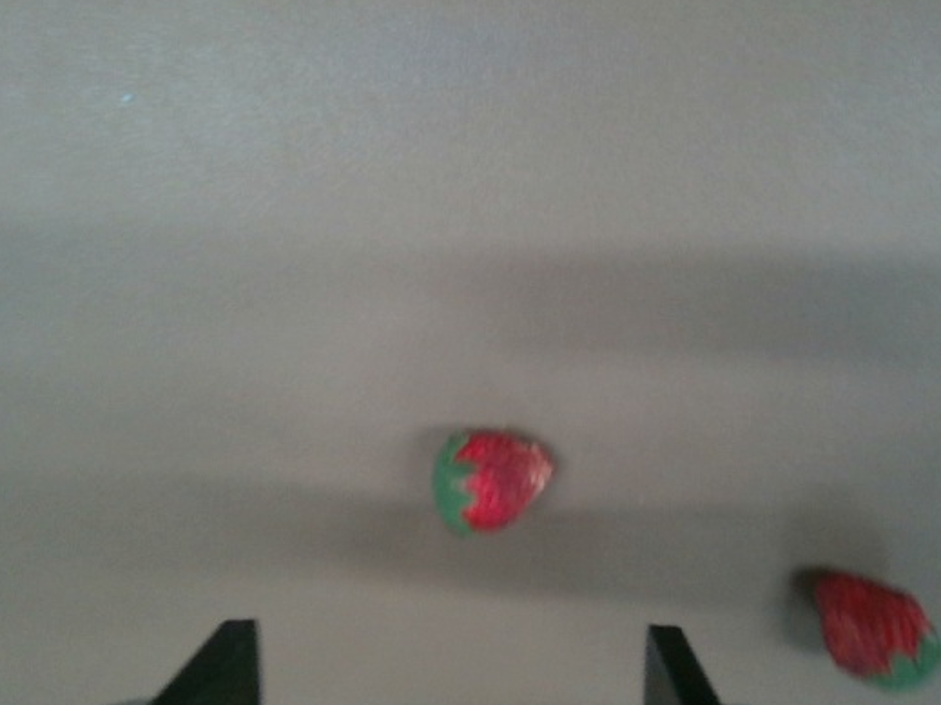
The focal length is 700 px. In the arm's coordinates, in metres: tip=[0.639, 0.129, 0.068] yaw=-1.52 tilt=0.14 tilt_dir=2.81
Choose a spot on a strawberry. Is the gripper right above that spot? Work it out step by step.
Strawberry: at (490, 473)
Going straight down, the gripper lands at: (476, 545)
Offset right in the picture ≈ 0.005 m
Offset up in the picture ≈ 0.024 m
Picture right, in the arm's axes = (cos(yaw), sin(yaw)) = (cos(-1.52), sin(-1.52)) = (0.051, -0.999)
Picture up, in the arm's axes = (-sin(yaw), cos(yaw)) = (0.999, 0.051)
Move = offset right × picture right + offset up × picture up = 0.005 × (0.051, -0.999) + 0.024 × (0.999, 0.051) = (0.024, -0.004) m
Goal = tip + move = (0.639, 0.129) + (0.024, -0.004) = (0.663, 0.125) m
Length of the move = √(0.024² + (-0.004)²) = 0.024 m
Lined up (within 0.02 m)? 0.024 ≥ 0.02, so no
